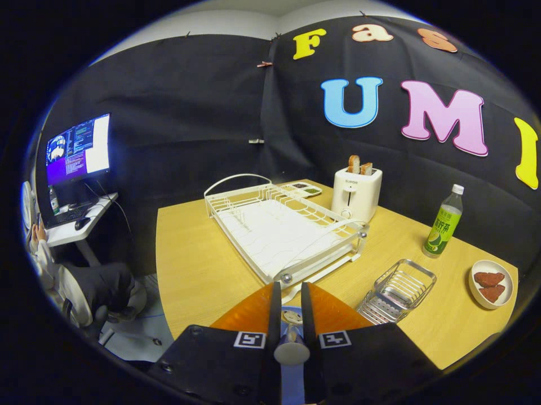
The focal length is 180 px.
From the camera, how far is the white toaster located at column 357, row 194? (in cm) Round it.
About 44cm from the camera.

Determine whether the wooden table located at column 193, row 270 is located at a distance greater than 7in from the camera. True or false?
true

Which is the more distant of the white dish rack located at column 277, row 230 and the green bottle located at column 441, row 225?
The white dish rack is the farther one.

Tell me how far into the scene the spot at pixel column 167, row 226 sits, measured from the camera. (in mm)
That's 497mm.

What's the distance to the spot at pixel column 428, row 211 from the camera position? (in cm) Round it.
Close to 50cm.

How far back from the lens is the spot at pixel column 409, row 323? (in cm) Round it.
Close to 16cm.

